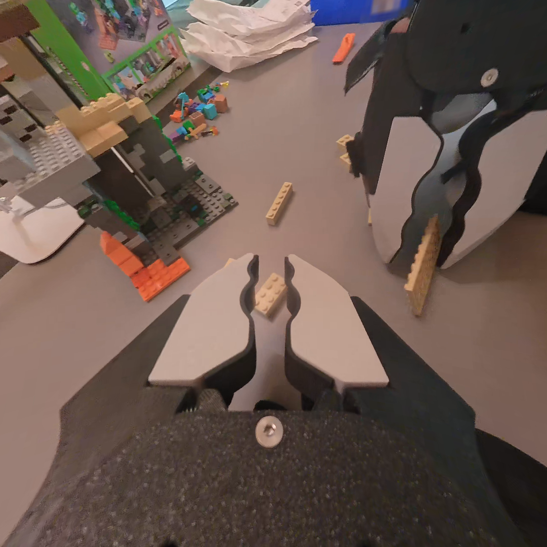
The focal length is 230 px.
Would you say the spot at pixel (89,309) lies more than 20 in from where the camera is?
No
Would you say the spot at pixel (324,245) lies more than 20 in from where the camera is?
No
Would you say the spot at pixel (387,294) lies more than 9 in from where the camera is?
No
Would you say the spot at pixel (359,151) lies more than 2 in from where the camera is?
Yes
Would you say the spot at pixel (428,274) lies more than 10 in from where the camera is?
No
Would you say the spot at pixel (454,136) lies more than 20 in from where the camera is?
No
